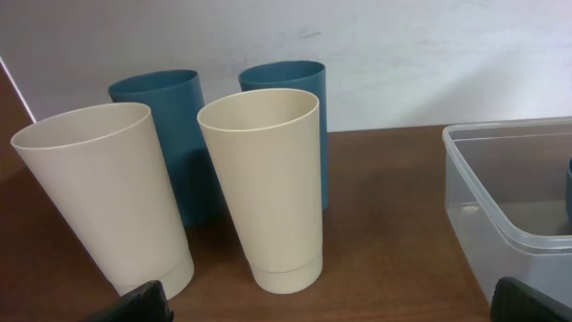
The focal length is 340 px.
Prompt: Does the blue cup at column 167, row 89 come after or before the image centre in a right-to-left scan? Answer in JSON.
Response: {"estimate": "after"}

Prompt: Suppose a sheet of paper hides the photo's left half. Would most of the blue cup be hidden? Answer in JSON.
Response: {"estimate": "yes"}

